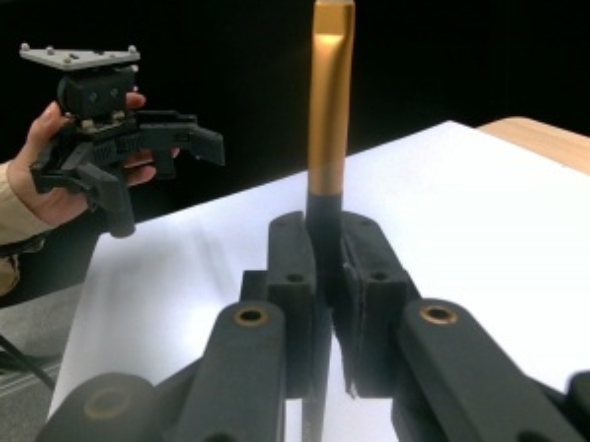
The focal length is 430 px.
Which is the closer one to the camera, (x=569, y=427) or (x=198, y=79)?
(x=569, y=427)

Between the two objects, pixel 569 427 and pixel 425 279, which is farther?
pixel 425 279

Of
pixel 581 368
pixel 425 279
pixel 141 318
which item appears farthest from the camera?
pixel 141 318

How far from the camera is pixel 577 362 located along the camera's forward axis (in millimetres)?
251

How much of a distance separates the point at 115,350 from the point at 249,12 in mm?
947

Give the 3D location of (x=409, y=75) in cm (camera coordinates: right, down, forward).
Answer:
(35.4, -45.0, 133.8)

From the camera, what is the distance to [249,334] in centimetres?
6.4

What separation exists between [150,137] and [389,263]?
0.32 metres

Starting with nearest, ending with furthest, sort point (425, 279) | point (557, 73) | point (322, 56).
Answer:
1. point (322, 56)
2. point (425, 279)
3. point (557, 73)

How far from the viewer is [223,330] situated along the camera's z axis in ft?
0.21

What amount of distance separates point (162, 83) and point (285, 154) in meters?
0.39

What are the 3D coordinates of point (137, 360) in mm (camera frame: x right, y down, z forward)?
(-124, 109, 332)

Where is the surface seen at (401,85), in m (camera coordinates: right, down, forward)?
(0.332, -0.423, 1.347)

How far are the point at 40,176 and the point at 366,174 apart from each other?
345 millimetres

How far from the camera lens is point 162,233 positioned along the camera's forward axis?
0.51 metres

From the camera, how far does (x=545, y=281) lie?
30.9 centimetres

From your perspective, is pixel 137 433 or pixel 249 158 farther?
pixel 249 158

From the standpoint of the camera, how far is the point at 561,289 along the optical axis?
0.984 ft

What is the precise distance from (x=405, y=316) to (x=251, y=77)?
1139mm

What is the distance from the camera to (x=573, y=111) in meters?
1.23

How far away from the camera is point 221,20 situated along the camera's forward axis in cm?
104.9

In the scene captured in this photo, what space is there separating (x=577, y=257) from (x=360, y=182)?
0.24 metres

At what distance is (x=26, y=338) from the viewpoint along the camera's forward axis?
5.000 ft
